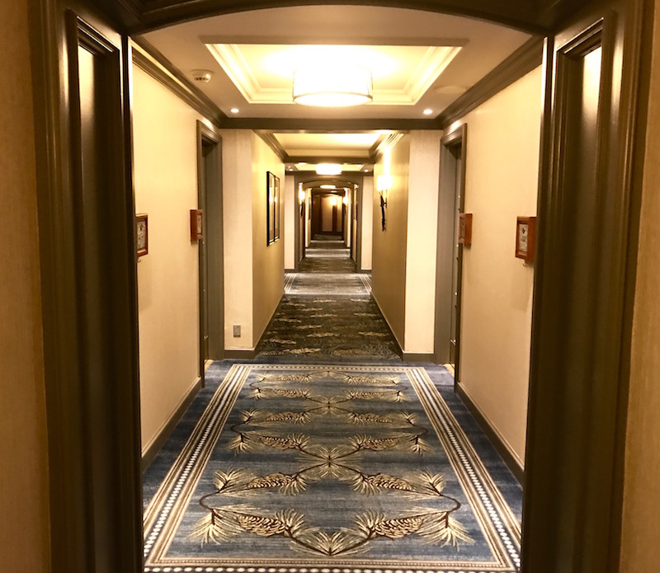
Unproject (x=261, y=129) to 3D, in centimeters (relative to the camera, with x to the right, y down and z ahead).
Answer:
(-71, -160, 623)

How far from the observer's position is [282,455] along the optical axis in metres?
3.98

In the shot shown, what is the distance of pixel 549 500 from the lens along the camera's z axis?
2076mm

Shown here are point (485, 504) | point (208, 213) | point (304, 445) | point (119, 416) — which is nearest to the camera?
point (119, 416)

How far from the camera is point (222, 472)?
3.73 meters

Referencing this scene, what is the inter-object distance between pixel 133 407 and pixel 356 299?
29.1 ft

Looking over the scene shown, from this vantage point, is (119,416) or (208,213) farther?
(208,213)

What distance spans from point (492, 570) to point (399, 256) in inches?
182

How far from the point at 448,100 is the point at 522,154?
5.59ft

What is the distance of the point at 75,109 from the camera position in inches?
64.9

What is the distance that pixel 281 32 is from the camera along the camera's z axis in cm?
314

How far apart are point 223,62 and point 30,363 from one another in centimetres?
294

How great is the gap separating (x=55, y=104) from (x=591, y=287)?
4.97 ft

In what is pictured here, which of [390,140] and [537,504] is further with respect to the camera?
[390,140]

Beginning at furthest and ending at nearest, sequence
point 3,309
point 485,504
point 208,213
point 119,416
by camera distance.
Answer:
1. point 208,213
2. point 485,504
3. point 119,416
4. point 3,309

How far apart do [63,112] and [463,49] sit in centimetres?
260

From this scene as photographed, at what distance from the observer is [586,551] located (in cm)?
173

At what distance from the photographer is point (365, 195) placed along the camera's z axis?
48.4 ft

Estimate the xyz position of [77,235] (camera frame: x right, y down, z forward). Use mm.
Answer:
(-698, -141, 1681)

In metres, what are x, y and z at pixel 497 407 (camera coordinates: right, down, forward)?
(1.15, 0.83, 4.17)

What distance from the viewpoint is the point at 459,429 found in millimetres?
4562

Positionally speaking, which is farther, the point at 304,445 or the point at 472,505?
the point at 304,445

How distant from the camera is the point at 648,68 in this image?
148 centimetres
